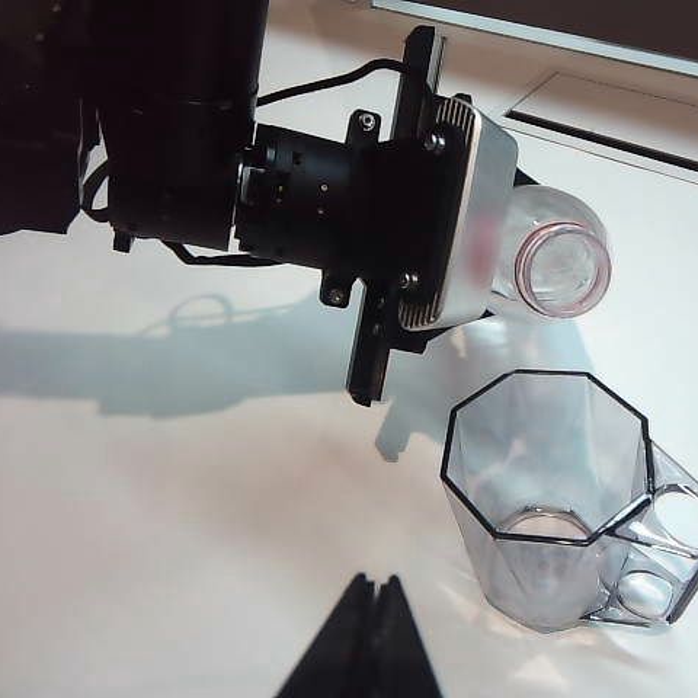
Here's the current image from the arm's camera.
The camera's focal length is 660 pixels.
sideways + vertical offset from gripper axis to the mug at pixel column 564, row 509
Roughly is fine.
right: 7 centimeters / down: 17 centimeters
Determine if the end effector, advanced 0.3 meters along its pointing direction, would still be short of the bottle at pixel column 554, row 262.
no
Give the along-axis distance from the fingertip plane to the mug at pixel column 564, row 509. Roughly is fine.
19 centimeters
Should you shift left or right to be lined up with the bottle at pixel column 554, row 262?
right
